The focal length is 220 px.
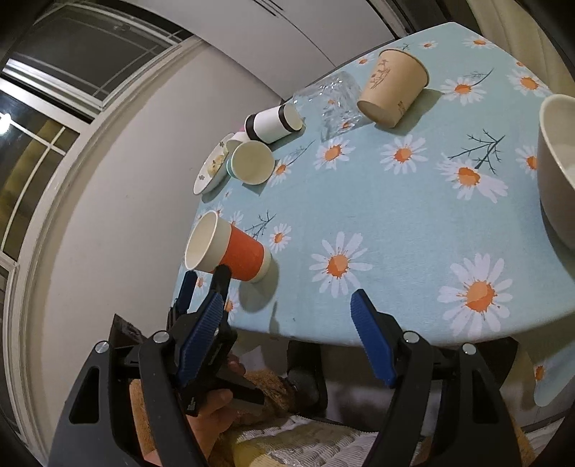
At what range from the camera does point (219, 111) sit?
1.06 meters

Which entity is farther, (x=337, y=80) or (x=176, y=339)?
(x=337, y=80)

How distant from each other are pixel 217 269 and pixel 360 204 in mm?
156

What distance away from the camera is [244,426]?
30.0 cm

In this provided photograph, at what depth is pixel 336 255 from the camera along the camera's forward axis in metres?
0.21

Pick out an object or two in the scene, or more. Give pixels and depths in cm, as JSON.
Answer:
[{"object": "tan cup", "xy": [394, 88], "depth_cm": 17.0}]

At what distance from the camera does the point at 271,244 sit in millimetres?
293

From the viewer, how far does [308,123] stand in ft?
1.15

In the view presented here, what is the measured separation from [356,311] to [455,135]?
0.19m

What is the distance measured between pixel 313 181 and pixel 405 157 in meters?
0.12

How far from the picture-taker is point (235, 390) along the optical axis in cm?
20.3

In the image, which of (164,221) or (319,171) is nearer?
(319,171)

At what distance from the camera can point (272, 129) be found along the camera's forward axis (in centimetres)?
35.6

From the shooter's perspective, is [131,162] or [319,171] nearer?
[319,171]

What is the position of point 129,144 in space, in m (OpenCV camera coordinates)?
(-0.639, -0.387, 0.681)

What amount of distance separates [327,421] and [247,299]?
1.516 ft

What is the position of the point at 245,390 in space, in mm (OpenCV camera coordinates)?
(-47, 182, 217)

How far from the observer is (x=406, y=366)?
0.06 metres
